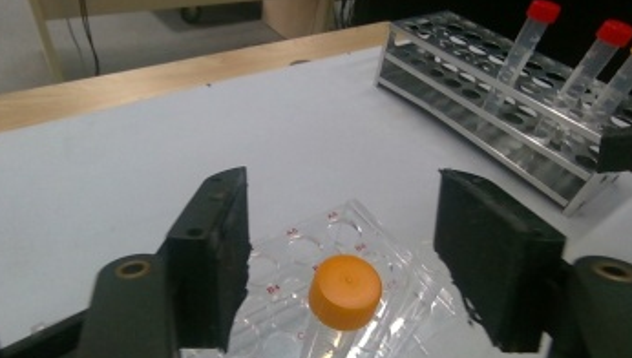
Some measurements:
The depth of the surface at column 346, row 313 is 4.4 in.
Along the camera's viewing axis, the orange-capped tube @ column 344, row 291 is 4.5 in out.
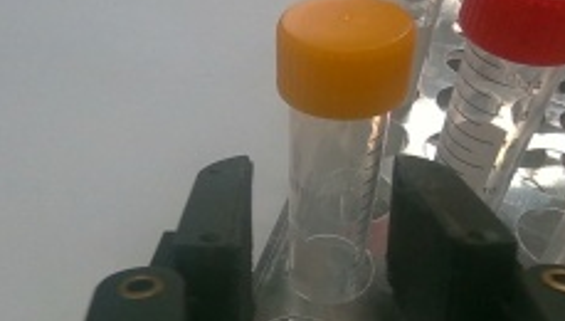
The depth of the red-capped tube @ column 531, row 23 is 3.1 in.
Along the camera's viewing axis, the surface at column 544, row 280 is 2.6 in out.
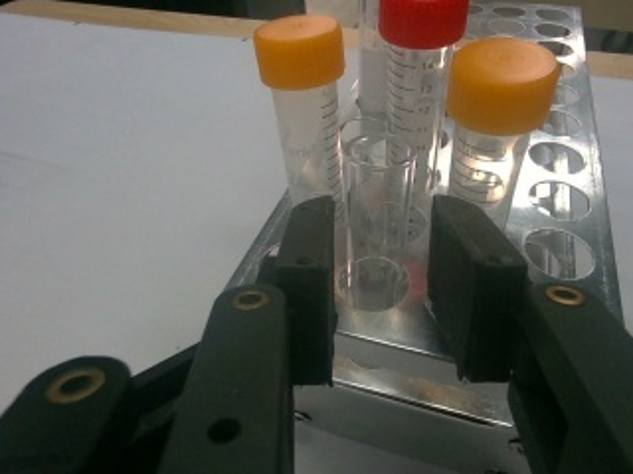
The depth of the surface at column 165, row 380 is 2.8 in.
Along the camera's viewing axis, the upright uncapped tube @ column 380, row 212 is 3.8 in out.
